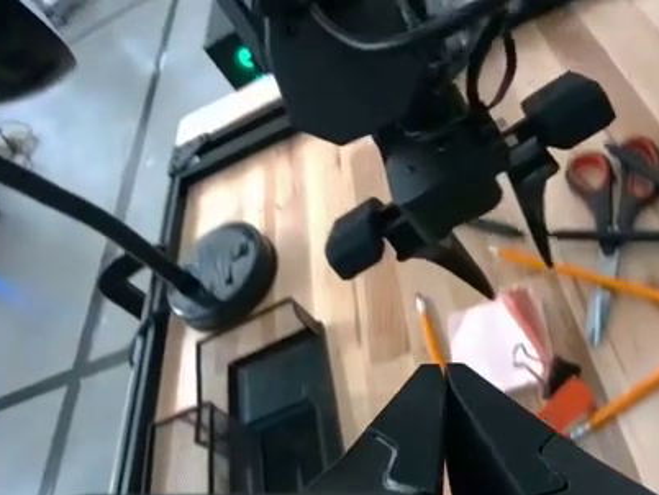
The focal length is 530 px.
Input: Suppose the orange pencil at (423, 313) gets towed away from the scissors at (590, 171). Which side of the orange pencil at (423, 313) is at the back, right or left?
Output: Right
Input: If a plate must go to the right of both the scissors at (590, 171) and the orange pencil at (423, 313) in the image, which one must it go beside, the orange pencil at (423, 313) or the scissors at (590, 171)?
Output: The scissors
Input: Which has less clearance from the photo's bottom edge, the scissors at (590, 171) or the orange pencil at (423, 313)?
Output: The orange pencil
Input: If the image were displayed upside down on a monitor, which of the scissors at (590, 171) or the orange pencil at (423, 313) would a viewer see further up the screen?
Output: The orange pencil
